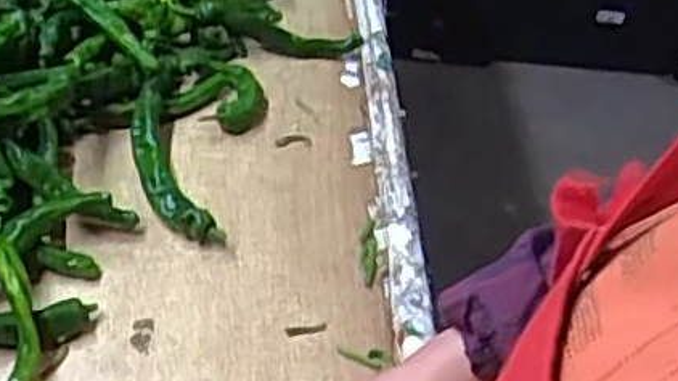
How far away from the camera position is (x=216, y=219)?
73.4 centimetres

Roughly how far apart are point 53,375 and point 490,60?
5.734ft

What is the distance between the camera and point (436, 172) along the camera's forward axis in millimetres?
2182

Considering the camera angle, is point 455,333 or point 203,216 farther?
point 203,216

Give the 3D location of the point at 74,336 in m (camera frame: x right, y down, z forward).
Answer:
(-0.175, 0.097, 0.645)

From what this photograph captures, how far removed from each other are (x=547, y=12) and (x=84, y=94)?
1.589 m

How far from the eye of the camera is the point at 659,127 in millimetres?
2251

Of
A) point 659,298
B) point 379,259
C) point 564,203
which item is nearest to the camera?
point 659,298

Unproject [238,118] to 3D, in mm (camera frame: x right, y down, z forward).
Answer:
(-82, -59, 795)

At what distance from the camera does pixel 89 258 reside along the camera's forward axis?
2.198 feet

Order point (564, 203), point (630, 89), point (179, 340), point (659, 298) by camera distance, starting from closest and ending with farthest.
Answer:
point (659, 298), point (564, 203), point (179, 340), point (630, 89)

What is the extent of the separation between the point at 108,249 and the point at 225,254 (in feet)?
0.280

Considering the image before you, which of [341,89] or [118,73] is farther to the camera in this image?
[341,89]

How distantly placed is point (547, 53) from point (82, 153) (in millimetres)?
1656

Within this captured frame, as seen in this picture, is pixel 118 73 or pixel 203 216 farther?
pixel 118 73

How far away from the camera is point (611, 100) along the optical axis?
2.258 metres

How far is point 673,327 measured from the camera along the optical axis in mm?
279

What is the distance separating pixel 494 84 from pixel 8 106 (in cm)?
170.3

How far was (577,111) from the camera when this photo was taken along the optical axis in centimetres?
225.6

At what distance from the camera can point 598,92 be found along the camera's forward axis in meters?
2.263

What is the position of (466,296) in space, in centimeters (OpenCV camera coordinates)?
(6.2, 5.2, 48.8)

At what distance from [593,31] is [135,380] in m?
1.801

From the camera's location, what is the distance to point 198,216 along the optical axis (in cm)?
70.3
